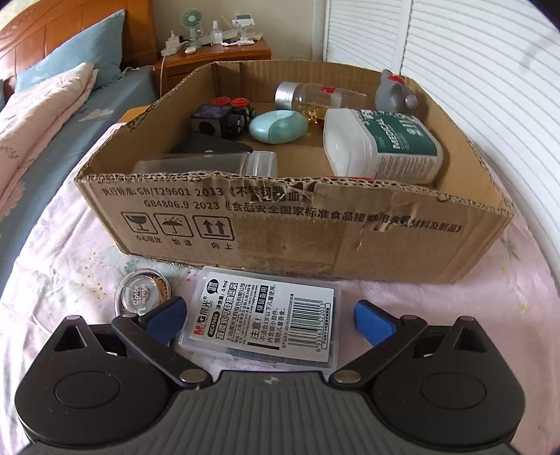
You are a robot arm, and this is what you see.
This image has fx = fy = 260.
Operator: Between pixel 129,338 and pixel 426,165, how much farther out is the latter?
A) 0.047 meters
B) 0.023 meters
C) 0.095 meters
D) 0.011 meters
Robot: C)
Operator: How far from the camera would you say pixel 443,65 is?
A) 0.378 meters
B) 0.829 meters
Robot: A)
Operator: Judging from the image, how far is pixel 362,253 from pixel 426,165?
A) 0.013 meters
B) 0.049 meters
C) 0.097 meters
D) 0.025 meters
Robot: C)
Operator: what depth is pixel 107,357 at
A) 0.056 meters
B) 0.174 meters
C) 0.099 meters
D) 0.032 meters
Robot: A)
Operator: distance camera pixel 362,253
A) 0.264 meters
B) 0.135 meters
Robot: B)
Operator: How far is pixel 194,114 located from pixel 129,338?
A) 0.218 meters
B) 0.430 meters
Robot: A)
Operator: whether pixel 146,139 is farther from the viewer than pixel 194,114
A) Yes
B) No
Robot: B)
